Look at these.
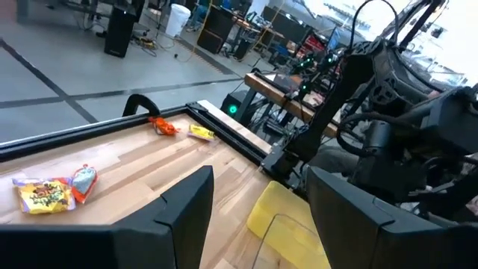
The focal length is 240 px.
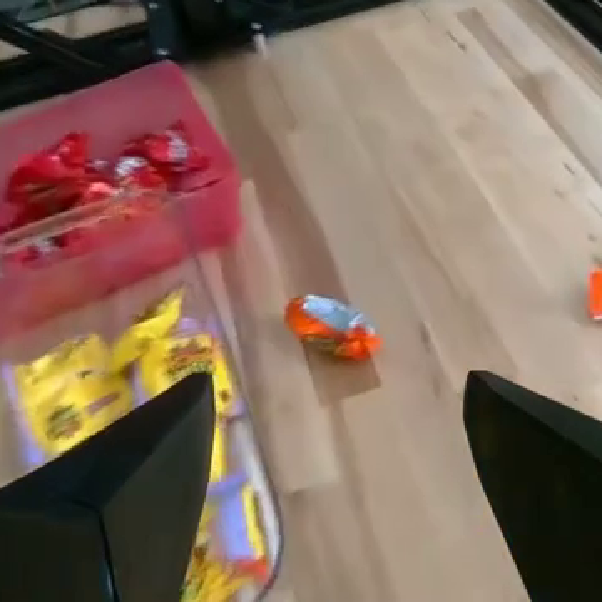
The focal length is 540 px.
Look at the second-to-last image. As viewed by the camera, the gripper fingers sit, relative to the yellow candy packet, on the right.
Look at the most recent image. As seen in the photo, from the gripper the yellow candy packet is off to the left.
